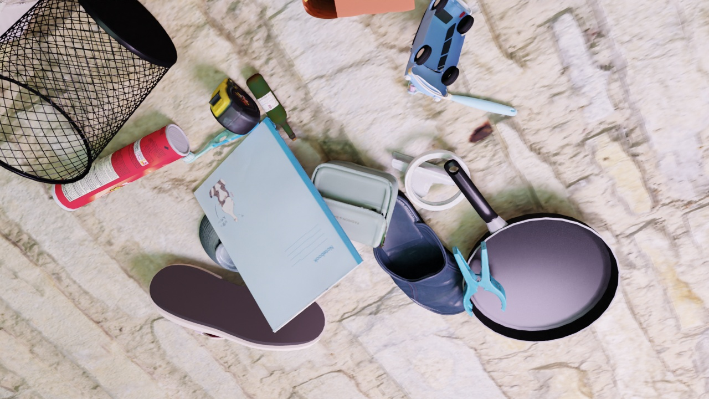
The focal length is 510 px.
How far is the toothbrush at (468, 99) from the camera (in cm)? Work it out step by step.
Opposite edges: (407, 88), (516, 113)
Real size parallel to the image plane ~ 15.3 cm
Apparent size = sqrt((516 - 407)**2 + (113 - 88)**2) = 112 px
Depth = focal length * real size / apparent size = 510 * 15.3 / 112 = 69.7 cm
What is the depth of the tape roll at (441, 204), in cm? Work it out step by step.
Opposite edges: (404, 176), (469, 176)
Real size parallel to the image plane ~ 9.3 cm
Apparent size = 469 - 404 = 65 px
Depth = focal length * real size / apparent size = 510 * 9.3 / 65 = 73.0 cm
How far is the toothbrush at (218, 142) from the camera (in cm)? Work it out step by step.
Opposite edges: (182, 159), (234, 133)
Real size parallel to the image plane ~ 8.6 cm
Apparent size = sqrt((234 - 182)**2 + (159 - 133)**2) = 58 px
Depth = focal length * real size / apparent size = 510 * 8.6 / 58 = 75.6 cm
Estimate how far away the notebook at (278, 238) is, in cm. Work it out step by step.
Opposite edges: (226, 156), (319, 297)
Real size parallel to the image plane ~ 24.1 cm
Apparent size = sqrt((319 - 226)**2 + (297 - 156)**2) = 169 px
Depth = focal length * real size / apparent size = 510 * 24.1 / 169 = 72.7 cm
